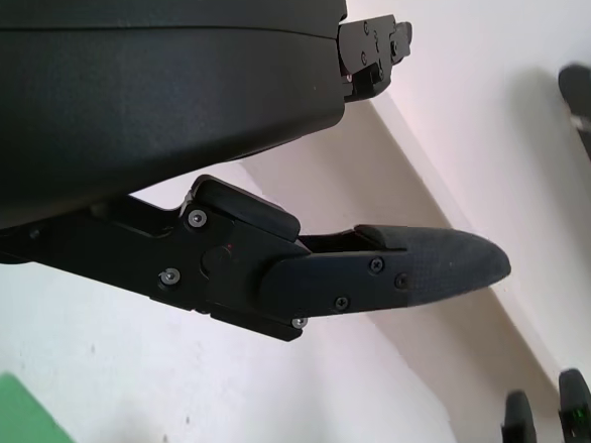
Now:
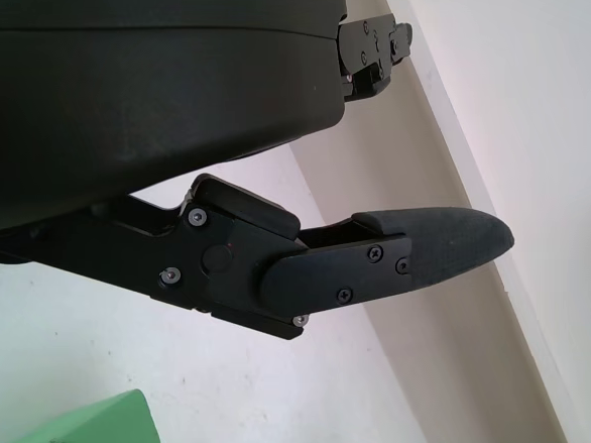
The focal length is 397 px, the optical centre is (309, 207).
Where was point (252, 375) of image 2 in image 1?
[186, 327]
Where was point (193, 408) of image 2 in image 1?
[124, 374]
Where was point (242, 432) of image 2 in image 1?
[186, 380]
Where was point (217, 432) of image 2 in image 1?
[157, 388]
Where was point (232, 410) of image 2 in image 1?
[170, 364]
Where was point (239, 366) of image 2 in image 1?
[169, 322]
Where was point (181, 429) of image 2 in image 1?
[114, 397]
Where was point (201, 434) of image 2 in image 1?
[139, 395]
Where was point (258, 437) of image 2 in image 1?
[205, 379]
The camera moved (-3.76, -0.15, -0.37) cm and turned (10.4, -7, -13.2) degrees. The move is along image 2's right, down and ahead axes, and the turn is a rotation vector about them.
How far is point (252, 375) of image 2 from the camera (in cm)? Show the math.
In image 1: (186, 327)
Lens distortion: small
With the camera's turn undone = (186, 327) rotated by (-10.4, 7, 13.2) degrees = (198, 377)
Parallax in x = 198 - 252 = -54 px
Pixels from centre = 198 - 309 = -111 px
Depth = (focal length * move right - pixels from centre * move ahead) / parallax = (397 * (-3.76) - (-111) * (-0.37)) / (-54) = (-1492.72 - 41.07) / (-54) = -1533.79 / (-54) = 28.4 cm
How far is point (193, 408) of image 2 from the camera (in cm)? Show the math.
In image 1: (124, 374)
Lens distortion: small
With the camera's turn undone = (124, 374) rotated by (-10.4, 7, 13.2) degrees = (125, 409)
Parallax in x = 125 - 193 = -68 px
Pixels from centre = 125 - 309 = -184 px
Depth = (focal length * move right - pixels from centre * move ahead) / parallax = (397 * (-3.76) - (-184) * (-0.37)) / (-68) = (-1492.72 - 68.08) / (-68) = -1560.8 / (-68) = 23.0 cm
